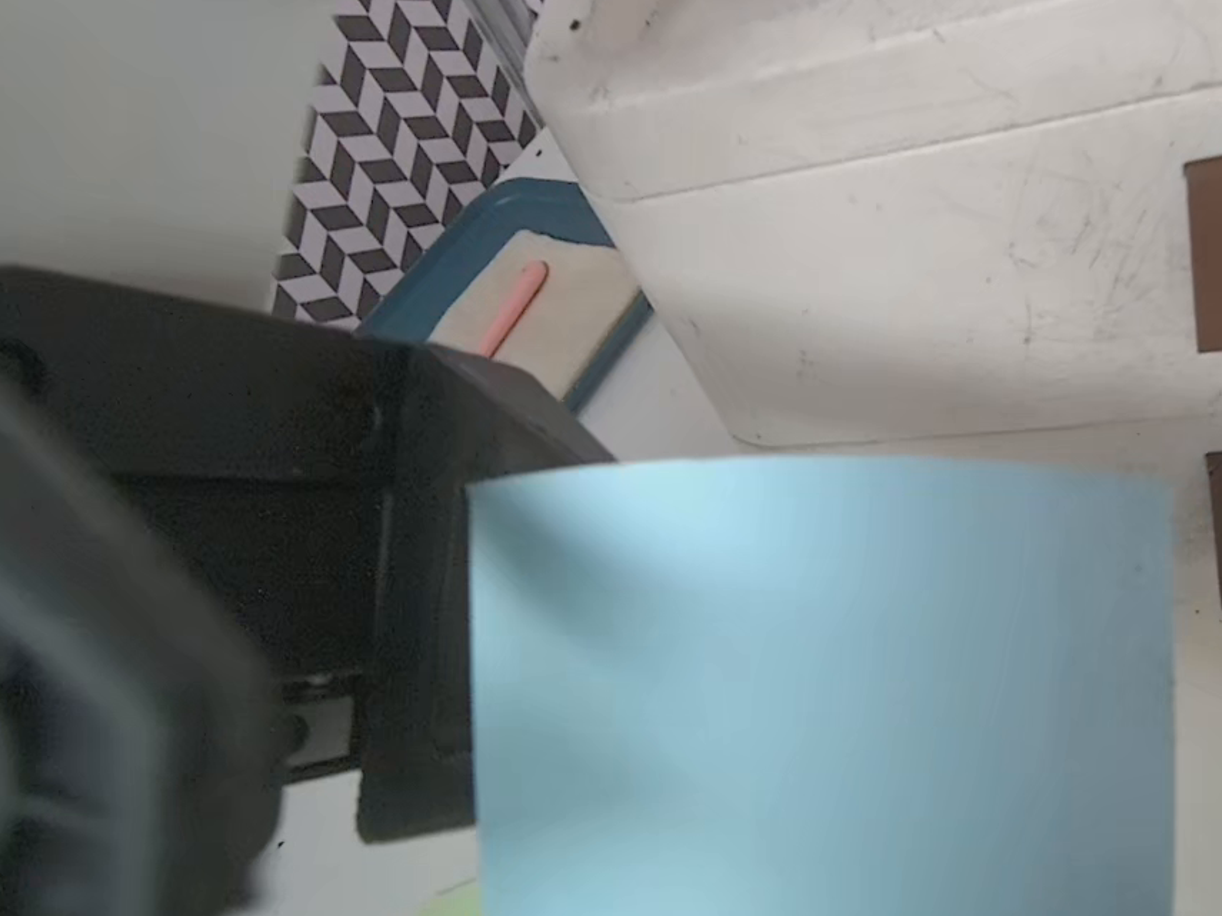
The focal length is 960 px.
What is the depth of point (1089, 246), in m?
0.189
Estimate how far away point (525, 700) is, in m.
0.075
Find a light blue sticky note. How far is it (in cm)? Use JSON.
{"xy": [823, 678], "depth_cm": 6.6}
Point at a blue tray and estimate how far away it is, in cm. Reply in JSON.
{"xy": [548, 207], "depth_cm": 63.3}
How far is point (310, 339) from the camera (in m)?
0.133
